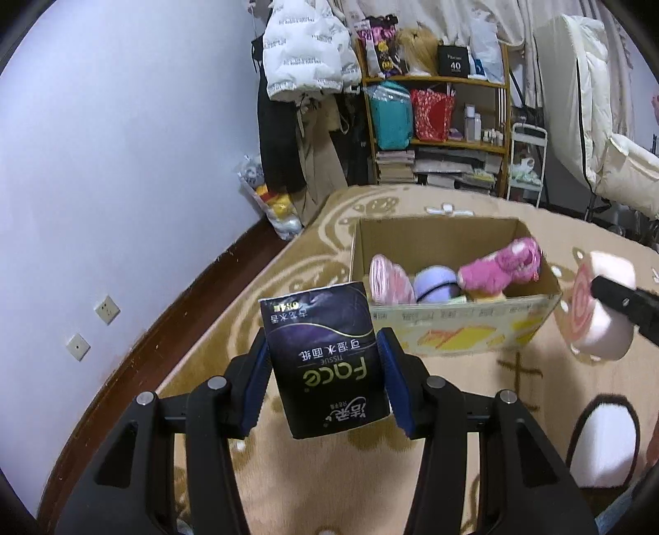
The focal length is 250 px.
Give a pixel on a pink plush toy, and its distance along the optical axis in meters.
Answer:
(498, 272), 0.239 meters

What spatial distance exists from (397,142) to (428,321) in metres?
1.074

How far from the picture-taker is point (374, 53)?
2.645 feet

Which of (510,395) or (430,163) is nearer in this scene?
(510,395)

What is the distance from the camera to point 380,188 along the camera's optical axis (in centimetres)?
69.8

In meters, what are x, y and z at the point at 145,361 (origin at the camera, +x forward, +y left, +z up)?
(0.844, 0.783, -0.404)

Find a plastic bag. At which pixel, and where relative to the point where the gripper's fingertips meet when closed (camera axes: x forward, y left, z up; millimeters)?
[267,201], offset (1079, 288, 366)

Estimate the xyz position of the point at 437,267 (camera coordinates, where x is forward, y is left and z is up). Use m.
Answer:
(0.324, -0.152, 0.001)

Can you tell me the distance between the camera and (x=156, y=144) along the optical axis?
29.81 inches

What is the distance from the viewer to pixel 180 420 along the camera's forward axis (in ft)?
0.200

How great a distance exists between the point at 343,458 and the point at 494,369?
210 millimetres

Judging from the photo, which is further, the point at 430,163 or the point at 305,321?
the point at 430,163

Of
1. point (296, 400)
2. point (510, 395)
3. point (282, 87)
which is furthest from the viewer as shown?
point (282, 87)

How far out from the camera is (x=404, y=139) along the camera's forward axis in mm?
1046

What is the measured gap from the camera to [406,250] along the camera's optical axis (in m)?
0.354

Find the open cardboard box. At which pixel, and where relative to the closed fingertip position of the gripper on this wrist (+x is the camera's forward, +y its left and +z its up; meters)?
(452, 329), offset (0.108, -0.133, -0.029)

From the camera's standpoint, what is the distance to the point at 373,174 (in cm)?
124.3

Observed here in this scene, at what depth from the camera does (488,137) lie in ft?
3.120

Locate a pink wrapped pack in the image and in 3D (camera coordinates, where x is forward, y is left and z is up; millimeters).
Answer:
[389,281], at (225, -57, -12)

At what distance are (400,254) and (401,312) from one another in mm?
154

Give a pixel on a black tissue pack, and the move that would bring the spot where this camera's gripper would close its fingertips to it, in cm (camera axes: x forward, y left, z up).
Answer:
(325, 361), offset (-3.0, 0.0, -0.4)

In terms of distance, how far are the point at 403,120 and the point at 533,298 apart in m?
1.065

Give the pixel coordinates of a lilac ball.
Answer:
[434, 281]
